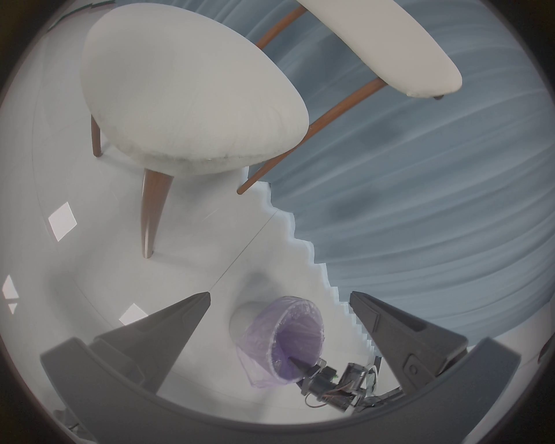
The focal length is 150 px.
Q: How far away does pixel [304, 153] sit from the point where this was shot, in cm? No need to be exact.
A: Close to 55cm.
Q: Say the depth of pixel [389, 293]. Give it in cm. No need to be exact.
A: Approximately 70cm.
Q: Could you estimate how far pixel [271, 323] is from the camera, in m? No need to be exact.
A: Depth: 0.30m.
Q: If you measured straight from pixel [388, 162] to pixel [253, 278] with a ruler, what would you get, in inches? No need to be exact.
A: They're about 25in apart.
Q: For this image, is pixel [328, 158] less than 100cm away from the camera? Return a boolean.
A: True
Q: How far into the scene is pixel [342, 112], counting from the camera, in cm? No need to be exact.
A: Somewhere near 29cm.
